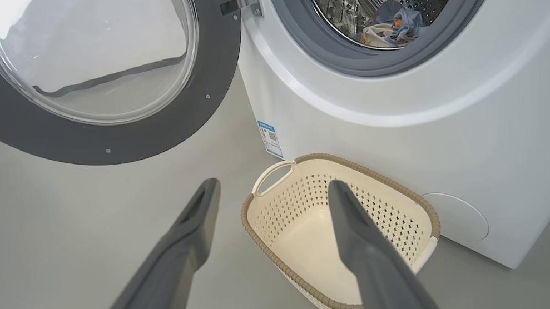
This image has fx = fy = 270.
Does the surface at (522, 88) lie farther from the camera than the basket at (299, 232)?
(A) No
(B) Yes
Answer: A
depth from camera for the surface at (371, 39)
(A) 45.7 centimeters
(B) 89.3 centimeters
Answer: A
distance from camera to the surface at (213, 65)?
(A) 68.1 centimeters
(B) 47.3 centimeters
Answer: B
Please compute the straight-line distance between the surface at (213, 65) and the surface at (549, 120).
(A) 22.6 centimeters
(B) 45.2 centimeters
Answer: B
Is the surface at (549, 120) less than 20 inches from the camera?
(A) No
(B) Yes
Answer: B
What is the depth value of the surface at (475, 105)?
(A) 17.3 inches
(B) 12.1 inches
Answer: B
